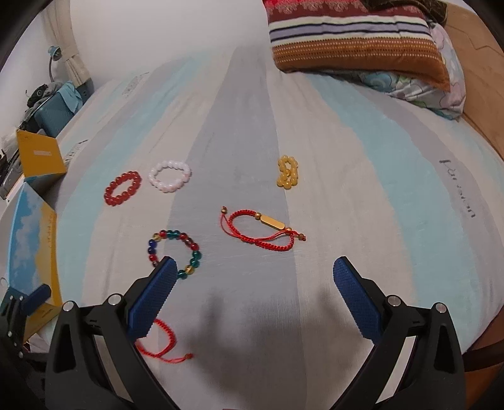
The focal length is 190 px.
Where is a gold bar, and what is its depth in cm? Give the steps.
Pixel: (268, 221)
Opposite edges: (260, 217), (284, 228)
Size in the image = √((284 - 260)² + (228 - 217)²) = 26 px
True size ≈ 2.9 cm
Depth = focal length × true size / size in the image = 190 × 2.9 / 26 = 21.2 cm
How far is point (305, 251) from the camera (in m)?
0.198
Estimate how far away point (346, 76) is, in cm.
56.1
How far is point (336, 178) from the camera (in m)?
0.253
